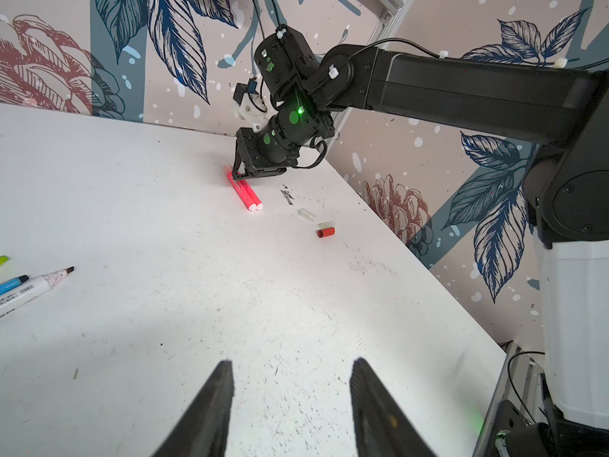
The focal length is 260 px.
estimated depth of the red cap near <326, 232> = 0.527 meters.
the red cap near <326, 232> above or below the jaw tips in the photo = Above.
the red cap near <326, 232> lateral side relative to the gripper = Right.
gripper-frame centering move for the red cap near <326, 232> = Right 0.078 meters, down 0.165 meters.
